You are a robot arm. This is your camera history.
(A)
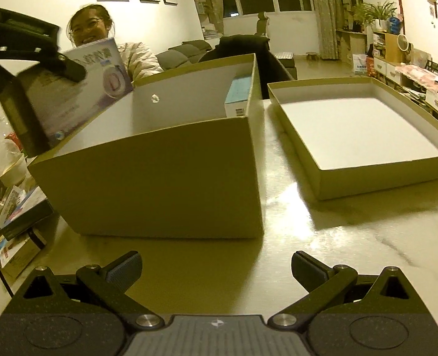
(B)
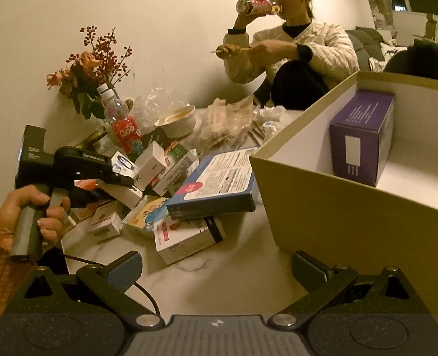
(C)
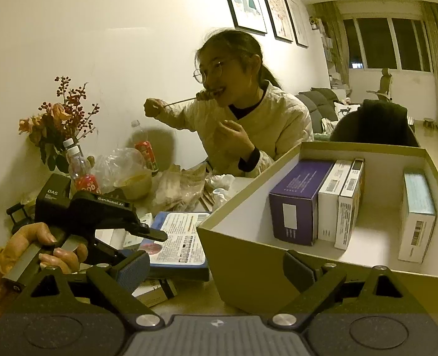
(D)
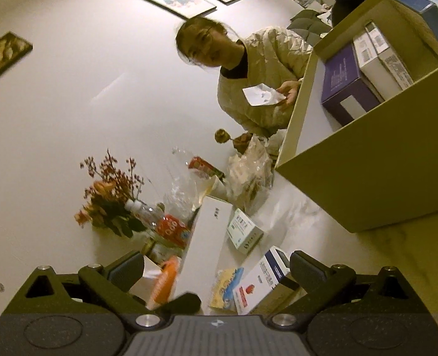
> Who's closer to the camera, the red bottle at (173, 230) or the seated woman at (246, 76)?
the red bottle
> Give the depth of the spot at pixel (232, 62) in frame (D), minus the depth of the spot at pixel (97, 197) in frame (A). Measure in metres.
0.543 m
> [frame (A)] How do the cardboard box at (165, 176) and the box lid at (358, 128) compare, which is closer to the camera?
the cardboard box
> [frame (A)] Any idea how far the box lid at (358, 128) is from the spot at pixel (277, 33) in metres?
around 4.405 m
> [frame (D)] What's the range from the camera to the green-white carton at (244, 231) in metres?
around 0.377 m
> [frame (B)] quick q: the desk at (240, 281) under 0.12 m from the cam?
nope
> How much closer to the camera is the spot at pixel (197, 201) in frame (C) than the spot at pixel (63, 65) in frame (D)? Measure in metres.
0.300 m
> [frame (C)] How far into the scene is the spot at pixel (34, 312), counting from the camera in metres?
around 0.041 m
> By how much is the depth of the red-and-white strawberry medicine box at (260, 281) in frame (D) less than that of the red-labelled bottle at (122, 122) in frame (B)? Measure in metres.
0.245 m
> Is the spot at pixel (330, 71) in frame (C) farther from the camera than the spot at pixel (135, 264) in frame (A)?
yep
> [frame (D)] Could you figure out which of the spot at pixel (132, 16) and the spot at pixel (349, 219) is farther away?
the spot at pixel (132, 16)
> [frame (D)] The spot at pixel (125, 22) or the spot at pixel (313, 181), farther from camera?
the spot at pixel (125, 22)
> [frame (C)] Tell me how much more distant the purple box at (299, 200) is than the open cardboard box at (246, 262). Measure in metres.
around 0.103 m
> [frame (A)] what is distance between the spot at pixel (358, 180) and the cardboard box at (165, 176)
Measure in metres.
around 0.185 m
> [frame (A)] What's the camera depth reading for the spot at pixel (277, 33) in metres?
around 3.702 m
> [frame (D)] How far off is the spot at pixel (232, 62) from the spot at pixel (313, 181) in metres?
around 0.705 m
